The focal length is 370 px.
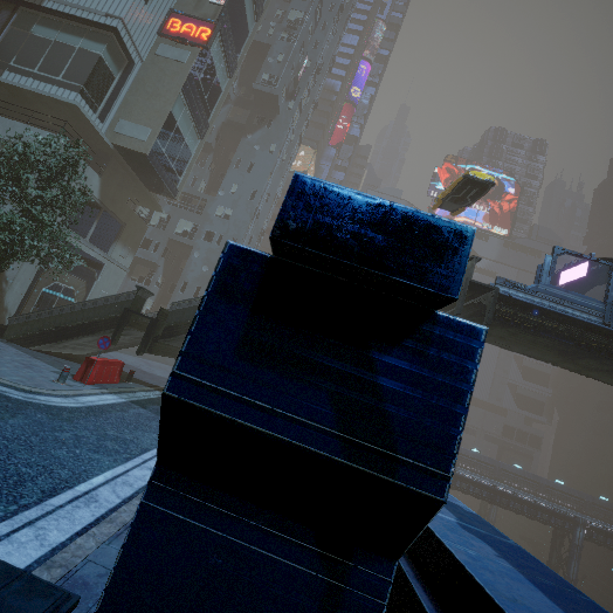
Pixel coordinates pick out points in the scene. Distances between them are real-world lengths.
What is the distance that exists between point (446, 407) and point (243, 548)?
5.27 feet

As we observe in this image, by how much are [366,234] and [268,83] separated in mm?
44396

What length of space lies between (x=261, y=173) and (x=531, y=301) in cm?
3178

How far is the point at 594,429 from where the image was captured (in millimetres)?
72759

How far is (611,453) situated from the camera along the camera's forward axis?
71.9 metres

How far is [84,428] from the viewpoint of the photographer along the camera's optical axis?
8.83m

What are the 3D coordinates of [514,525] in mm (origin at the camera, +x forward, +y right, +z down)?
(67733, 35353, 37332)

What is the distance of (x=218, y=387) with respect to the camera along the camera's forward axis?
225cm

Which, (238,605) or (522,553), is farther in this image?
(522,553)

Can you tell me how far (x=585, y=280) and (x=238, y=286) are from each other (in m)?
23.3

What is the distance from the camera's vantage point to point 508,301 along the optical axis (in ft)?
53.1

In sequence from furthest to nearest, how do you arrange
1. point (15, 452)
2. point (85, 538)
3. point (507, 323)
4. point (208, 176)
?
point (208, 176), point (507, 323), point (15, 452), point (85, 538)

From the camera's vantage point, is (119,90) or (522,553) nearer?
(522,553)

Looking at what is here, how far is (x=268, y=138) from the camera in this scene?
4124cm

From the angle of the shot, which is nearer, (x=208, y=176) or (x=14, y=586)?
(x=14, y=586)

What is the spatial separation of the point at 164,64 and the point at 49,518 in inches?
1027

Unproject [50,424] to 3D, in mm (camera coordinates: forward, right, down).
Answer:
(8267, -5739, 2616)

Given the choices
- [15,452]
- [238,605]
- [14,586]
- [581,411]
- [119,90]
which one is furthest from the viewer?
[581,411]

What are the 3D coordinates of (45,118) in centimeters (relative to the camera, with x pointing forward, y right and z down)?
(2096, -1550, -1114)

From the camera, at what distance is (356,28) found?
253ft

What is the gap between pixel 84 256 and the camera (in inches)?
943

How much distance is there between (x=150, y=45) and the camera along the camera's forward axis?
74.7 ft

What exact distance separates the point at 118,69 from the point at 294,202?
26571 millimetres
